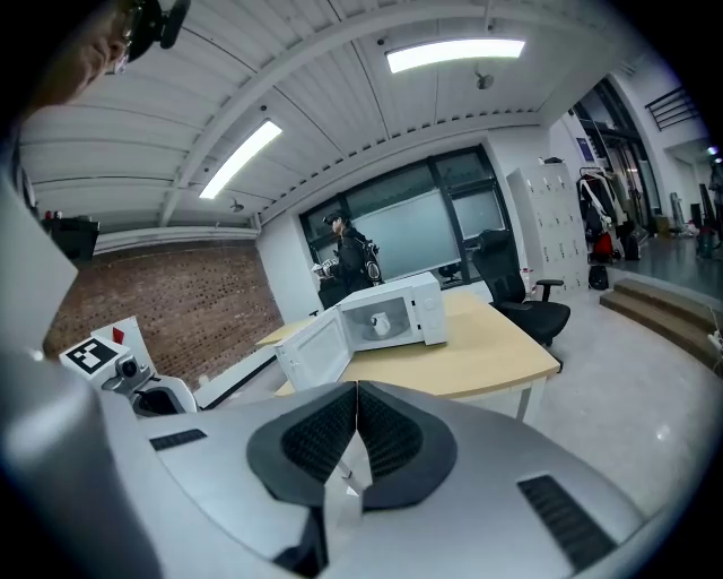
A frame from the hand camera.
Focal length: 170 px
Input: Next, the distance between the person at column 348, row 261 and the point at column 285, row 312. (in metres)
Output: about 2.53 m
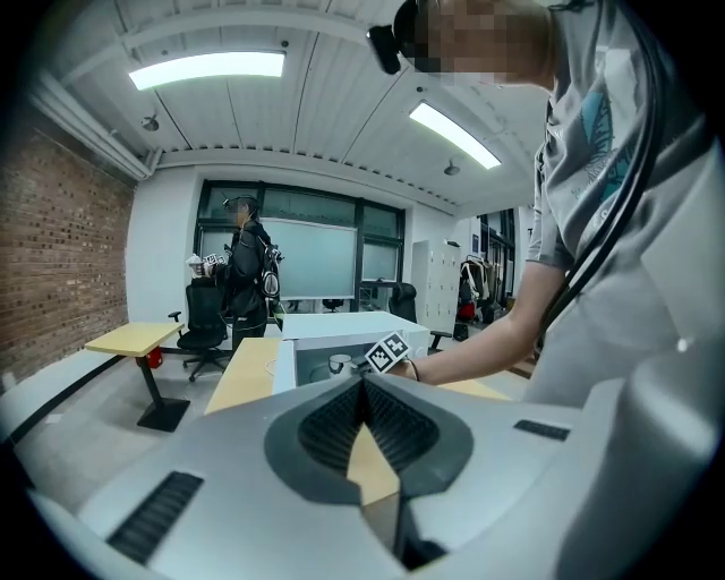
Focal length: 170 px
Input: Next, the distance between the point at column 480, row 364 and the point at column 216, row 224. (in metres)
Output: about 3.19 m
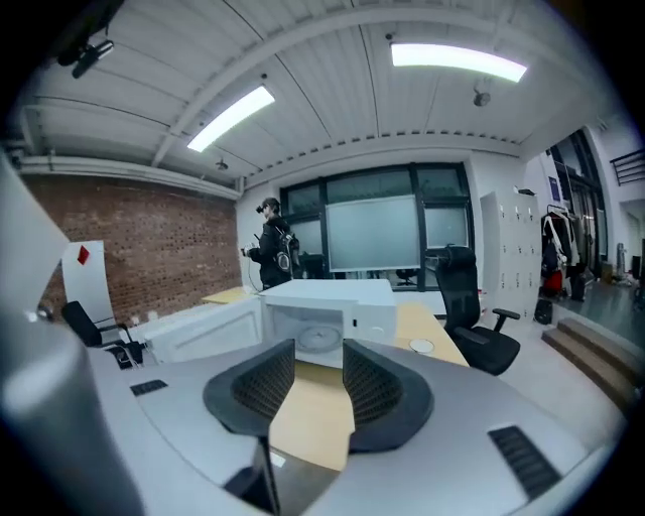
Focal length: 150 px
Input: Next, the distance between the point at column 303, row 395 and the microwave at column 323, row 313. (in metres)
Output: about 0.39 m
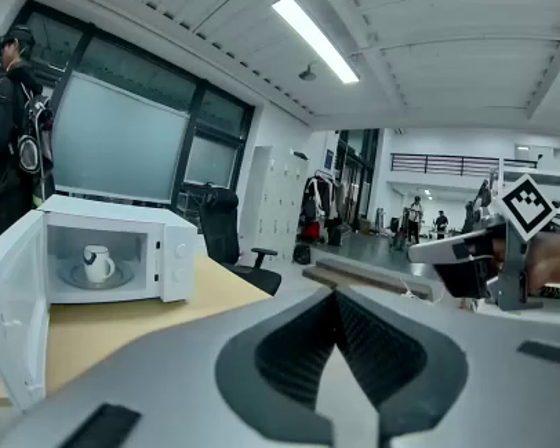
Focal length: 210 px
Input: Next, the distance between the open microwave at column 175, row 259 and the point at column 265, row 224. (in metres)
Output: about 2.56 m
